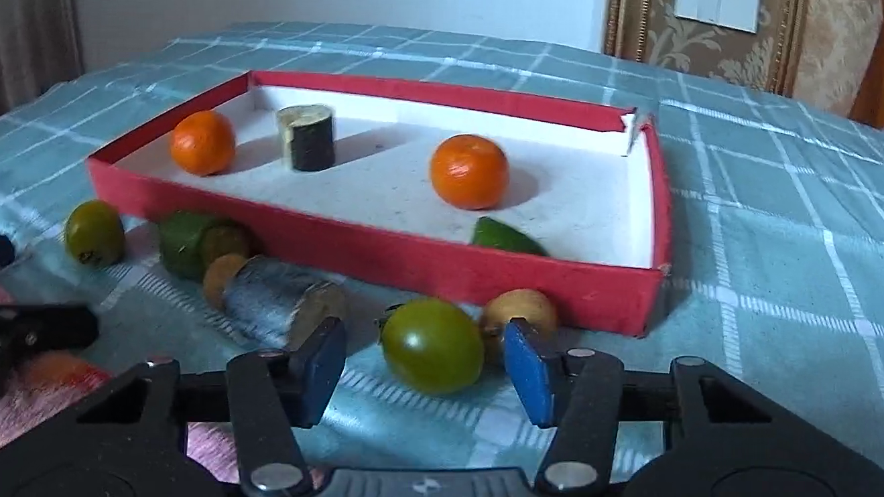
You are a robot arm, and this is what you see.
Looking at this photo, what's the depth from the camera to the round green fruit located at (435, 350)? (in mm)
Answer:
152 mm.
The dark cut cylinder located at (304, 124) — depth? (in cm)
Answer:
29.0 cm.
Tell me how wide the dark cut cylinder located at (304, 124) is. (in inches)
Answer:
1.2 in.
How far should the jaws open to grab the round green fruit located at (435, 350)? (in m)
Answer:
0.032 m.
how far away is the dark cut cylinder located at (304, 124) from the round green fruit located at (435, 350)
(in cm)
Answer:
18.3 cm.
